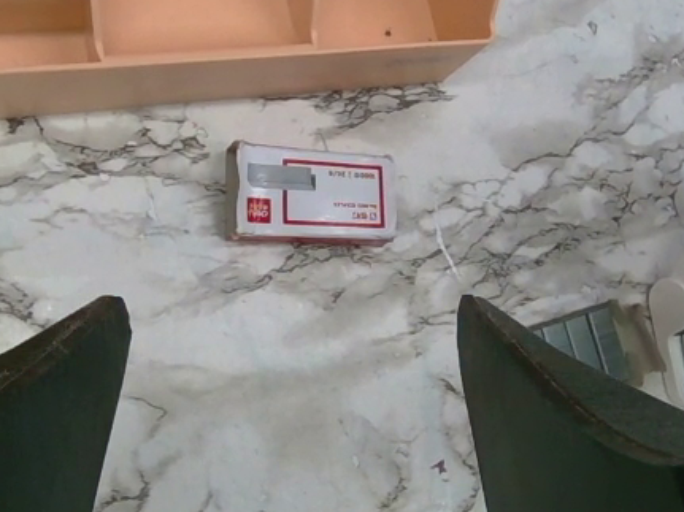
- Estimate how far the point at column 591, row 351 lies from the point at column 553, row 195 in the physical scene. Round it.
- about 8 cm
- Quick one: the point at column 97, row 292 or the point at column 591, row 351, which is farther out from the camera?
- the point at column 591, row 351
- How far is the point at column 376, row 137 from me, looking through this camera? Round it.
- about 31 cm
